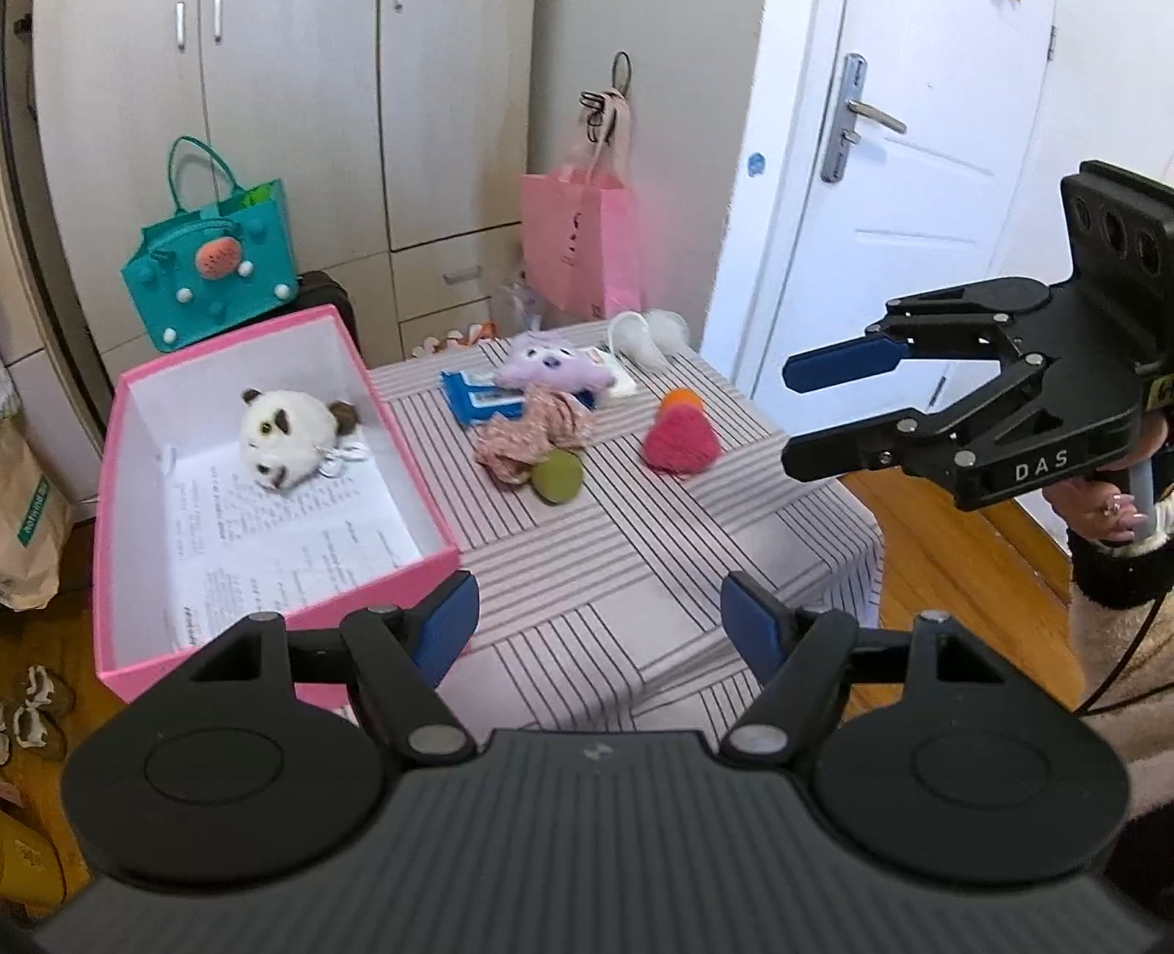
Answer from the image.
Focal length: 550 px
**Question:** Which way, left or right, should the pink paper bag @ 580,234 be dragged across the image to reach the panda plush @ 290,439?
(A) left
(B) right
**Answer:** (A) left

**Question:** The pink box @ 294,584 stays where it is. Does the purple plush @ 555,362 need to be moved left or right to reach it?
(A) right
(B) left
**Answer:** (B) left

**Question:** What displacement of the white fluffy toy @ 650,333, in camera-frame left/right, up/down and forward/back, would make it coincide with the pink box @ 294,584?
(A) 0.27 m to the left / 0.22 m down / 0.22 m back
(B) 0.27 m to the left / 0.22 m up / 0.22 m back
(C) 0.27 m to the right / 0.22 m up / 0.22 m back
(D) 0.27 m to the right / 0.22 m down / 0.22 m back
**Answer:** (A) 0.27 m to the left / 0.22 m down / 0.22 m back

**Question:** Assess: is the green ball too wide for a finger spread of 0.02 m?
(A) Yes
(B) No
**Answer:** (A) Yes

